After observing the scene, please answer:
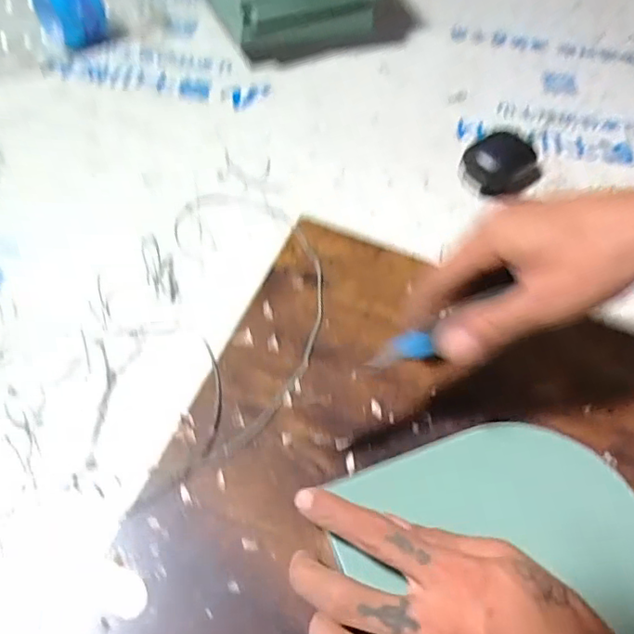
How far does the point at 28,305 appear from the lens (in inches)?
15.22

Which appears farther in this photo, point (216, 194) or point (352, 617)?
point (216, 194)

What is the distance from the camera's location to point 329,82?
0.548 metres

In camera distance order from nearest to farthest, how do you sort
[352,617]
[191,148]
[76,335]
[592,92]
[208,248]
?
1. [352,617]
2. [76,335]
3. [208,248]
4. [191,148]
5. [592,92]

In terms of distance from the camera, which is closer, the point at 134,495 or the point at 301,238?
the point at 134,495

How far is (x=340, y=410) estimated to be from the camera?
1.208ft

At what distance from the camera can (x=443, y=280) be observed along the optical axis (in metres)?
0.324

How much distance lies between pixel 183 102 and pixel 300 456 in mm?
348

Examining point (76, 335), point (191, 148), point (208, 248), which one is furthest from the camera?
point (191, 148)

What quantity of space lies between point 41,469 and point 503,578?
0.836ft

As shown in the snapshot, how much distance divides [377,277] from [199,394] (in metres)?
0.158

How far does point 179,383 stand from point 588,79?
524 mm

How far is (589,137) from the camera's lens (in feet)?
1.782

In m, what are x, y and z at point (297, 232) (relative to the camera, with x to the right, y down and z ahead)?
(-0.015, -0.066, 0.441)

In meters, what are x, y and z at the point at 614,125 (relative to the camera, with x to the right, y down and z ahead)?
(0.287, -0.185, 0.554)

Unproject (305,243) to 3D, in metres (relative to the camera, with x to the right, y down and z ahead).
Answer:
(-0.009, -0.057, 0.435)

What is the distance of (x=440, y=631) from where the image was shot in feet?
0.844

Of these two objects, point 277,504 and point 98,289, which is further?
point 98,289

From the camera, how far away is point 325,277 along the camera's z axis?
420 mm

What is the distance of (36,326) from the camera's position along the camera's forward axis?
1.236 ft

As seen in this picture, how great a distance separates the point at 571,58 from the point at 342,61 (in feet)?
0.846

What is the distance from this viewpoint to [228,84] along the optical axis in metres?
0.532

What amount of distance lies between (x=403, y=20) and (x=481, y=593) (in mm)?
562
